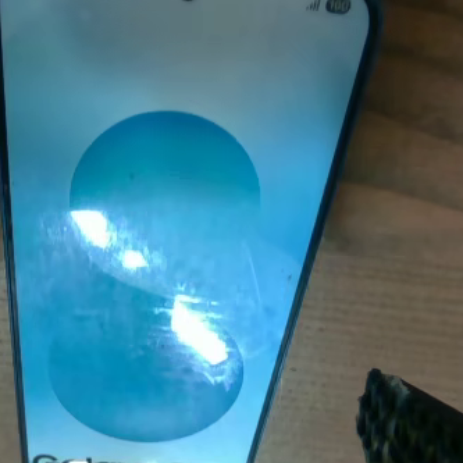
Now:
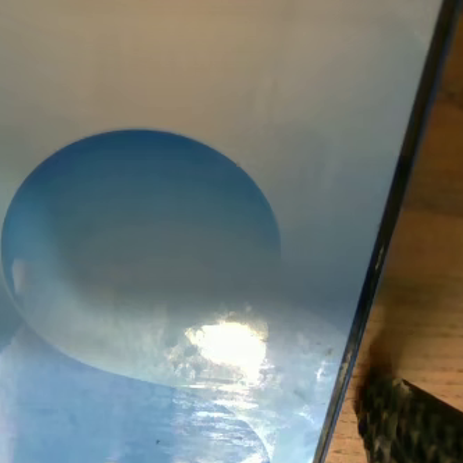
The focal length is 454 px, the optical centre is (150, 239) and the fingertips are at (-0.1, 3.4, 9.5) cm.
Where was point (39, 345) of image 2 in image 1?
[86, 264]
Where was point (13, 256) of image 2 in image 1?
[79, 195]
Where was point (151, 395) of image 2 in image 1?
[161, 307]
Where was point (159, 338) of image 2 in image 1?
[171, 262]
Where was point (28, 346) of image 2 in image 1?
[78, 264]
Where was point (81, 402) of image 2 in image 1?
[109, 311]
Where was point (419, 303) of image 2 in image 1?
[352, 251]
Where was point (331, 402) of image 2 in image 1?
[289, 317]
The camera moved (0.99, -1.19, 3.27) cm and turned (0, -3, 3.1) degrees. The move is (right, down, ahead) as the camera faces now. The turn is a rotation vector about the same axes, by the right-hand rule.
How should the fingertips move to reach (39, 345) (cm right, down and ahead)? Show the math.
In image 1: (86, 264)
Lens distortion: small
With the camera's turn undone = (86, 264) rotated by (0, 3, -3.1) degrees = (112, 267)
Parallax in y = 267 − 345 = -78 px
Pixels from centre = 267 − 239 = 28 px
Depth = (focal length × move down − pixels from centre × move ahead) / parallax = (454 × (-1.19) − 28 × 3.27) / (-78) = (-540.26 − 91.56) / (-78) = -631.82 / (-78) = 8.1 cm
Right of the camera = (x − centre x) × depth / focal length = (39 − 150) × 8.1 / 454 = -2.0 cm
Down from the camera = (y − centre y) × depth / focal length = (345 − 239) × 8.1 / 454 = 1.9 cm
Offset = (right, down, depth) − fingertips = (-2.0, 1.9, 8.1) − (-0.1, 3.4, 9.5) = (-1.9, -1.5, -1.4) cm
Would closing now pinch that exact spot? no
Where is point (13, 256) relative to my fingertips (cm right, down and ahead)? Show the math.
In image 1: (79, 195)
Lens distortion: small
With the camera's turn undone = (79, 195) rotated by (0, 3, -3.1) degrees = (101, 199)
Parallax in x = 101 − 13 = 88 px
Pixels from centre = 101 − 150 = -49 px
Depth = (focal length × move right − pixels from centre × move ahead) / parallax = (454 × 0.99 − (-49) × 3.27) / 88 = (449.46 − (-160.23)) / 88 = 609.69 / 88 = 6.9 cm
Right of the camera = (x − centre x) × depth / focal length = (13 − 150) × 6.9 / 454 = -2.1 cm
Down from the camera = (y − centre y) × depth / focal length = (256 − 239) × 6.9 / 454 = 0.3 cm
Offset = (right, down, depth) − fingertips = (-2.1, 0.3, 6.9) − (-0.1, 3.4, 9.5) = (-2.0, -3.1, -2.6) cm
Would closing now pinch that exact spot? no
